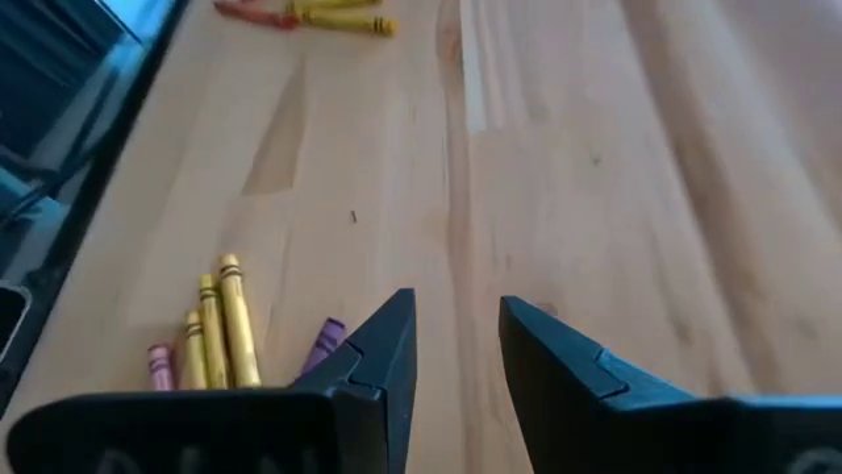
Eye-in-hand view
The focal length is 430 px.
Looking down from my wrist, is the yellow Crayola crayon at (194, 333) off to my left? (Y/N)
Y.
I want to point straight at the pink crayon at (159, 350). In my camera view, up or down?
Down.
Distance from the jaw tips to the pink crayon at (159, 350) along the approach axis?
0.064 m.
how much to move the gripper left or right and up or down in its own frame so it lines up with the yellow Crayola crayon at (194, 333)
Left by 0.116 m, down by 0.051 m.
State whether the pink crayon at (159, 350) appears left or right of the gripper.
Left.
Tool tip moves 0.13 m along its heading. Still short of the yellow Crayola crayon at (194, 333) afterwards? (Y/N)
N.
